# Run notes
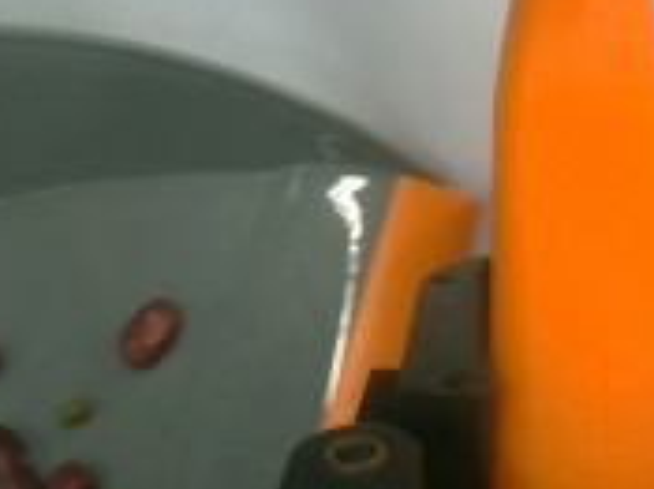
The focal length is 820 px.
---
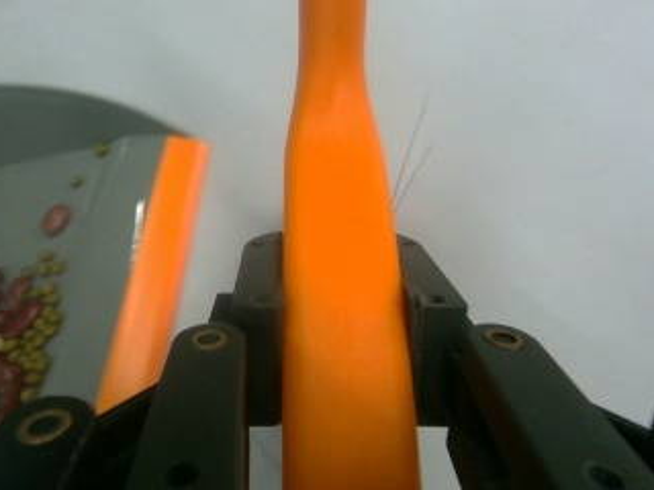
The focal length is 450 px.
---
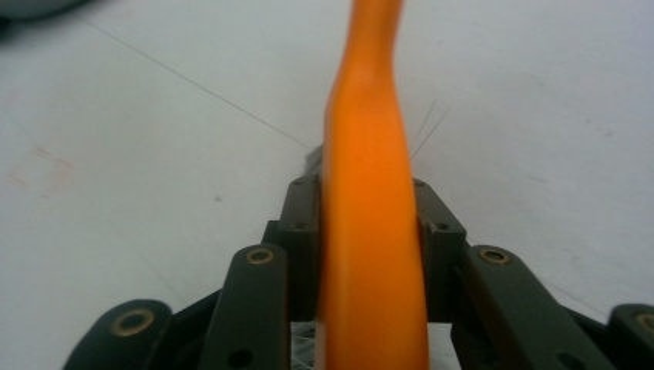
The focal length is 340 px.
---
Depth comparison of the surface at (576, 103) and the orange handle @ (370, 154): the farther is the surface at (576, 103).
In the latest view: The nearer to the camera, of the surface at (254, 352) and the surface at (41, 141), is the surface at (254, 352).
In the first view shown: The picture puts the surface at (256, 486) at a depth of 6 inches.
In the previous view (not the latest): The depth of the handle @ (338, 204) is 4 inches.
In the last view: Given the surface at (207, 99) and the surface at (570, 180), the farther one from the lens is the surface at (207, 99).
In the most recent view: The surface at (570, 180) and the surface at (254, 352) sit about 6 inches from each other.
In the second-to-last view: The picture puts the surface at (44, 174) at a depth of 7 inches.
